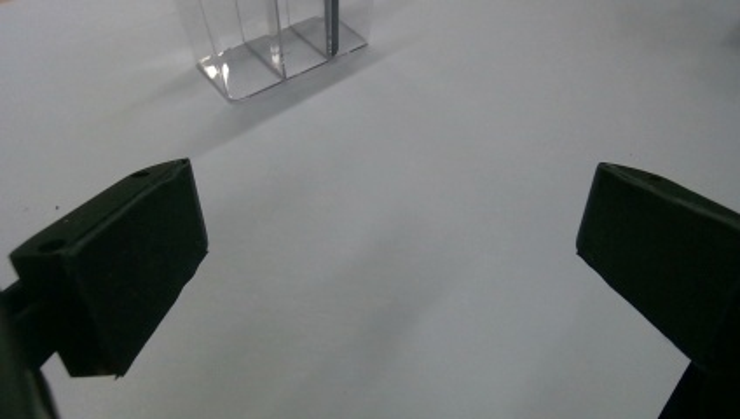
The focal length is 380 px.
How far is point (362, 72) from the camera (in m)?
0.292
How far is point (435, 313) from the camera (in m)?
0.190
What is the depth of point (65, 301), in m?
0.056
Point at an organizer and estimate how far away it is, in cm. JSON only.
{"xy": [260, 39], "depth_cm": 24.0}
